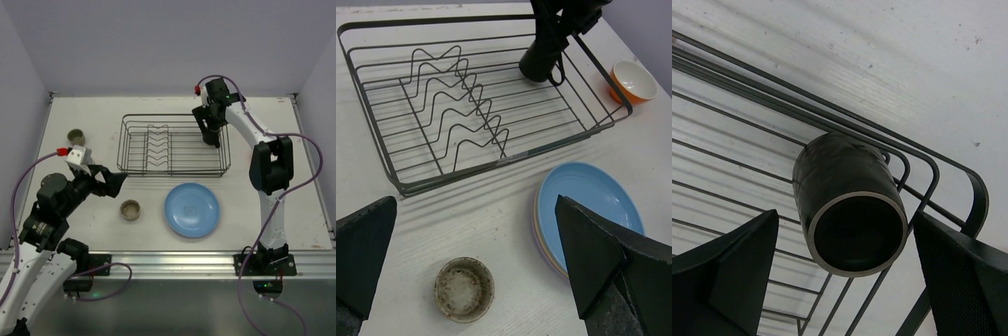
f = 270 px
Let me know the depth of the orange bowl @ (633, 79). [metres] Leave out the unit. 0.663
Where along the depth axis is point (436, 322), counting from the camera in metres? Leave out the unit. 0.324
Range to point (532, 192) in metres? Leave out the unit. 0.456
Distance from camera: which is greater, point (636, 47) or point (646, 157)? point (636, 47)
